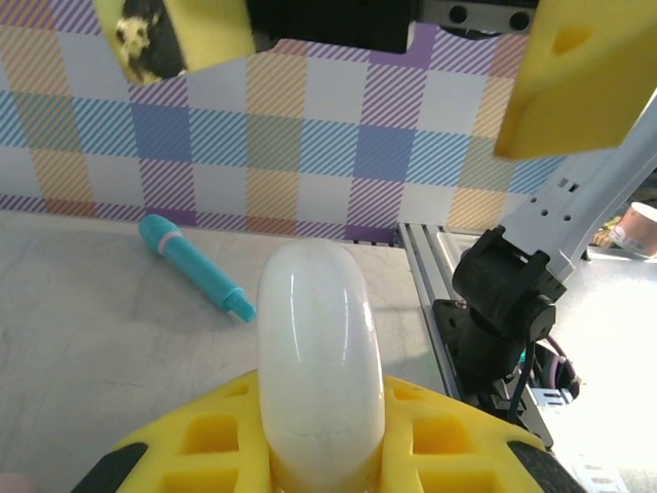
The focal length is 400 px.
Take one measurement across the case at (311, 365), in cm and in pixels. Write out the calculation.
Real size ~ 2.0 cm
Opposite edges: (257, 369), (380, 361)
Apparent size = sqrt((380 - 257)**2 + (369 - 361)**2) = 123 px
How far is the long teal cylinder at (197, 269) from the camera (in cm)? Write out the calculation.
Real size ~ 3.4 cm
Opposite edges: (189, 279), (207, 258)
Apparent size = sqrt((207 - 189)**2 + (279 - 258)**2) = 28 px
Distance = focal length * real size / apparent size = 400 * 3.4 / 28 = 48.6 cm
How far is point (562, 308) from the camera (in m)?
0.55
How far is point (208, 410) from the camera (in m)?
0.07
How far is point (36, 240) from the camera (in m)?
0.56
